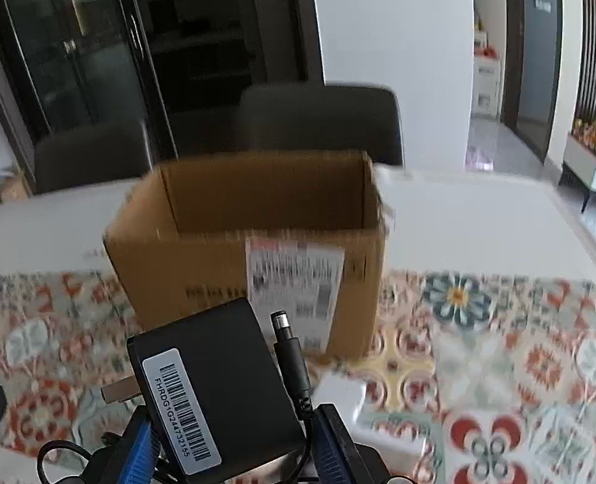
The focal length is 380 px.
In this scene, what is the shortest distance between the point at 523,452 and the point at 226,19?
356.3 cm

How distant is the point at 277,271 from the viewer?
30.1 cm

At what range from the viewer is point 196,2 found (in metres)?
2.858

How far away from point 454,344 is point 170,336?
34.7 cm

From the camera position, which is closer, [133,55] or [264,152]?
[264,152]

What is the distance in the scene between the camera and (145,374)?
10.1cm

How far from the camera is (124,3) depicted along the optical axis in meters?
1.265

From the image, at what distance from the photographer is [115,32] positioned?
137.4 centimetres

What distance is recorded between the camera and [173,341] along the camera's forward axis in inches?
4.21

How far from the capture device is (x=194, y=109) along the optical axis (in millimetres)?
3428

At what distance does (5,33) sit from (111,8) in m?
0.601

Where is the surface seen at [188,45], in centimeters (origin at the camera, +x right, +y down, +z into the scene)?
(-89.1, -184.2, 303.6)

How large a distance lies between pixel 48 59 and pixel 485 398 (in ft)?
6.694

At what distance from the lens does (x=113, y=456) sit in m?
0.074

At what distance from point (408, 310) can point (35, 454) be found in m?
0.441

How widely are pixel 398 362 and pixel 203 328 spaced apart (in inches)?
11.72

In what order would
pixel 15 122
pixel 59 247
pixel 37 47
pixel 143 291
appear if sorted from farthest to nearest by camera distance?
pixel 15 122, pixel 37 47, pixel 59 247, pixel 143 291

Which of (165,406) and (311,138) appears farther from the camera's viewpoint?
(311,138)

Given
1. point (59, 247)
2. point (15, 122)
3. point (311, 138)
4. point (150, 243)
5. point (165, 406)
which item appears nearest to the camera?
point (165, 406)

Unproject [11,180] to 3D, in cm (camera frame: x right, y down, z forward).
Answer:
(-147.2, -40.9, 157.7)

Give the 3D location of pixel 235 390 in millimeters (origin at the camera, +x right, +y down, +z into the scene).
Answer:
(-17, 43, 102)

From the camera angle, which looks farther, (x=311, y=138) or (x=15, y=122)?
(x=15, y=122)

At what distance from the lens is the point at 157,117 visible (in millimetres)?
1619
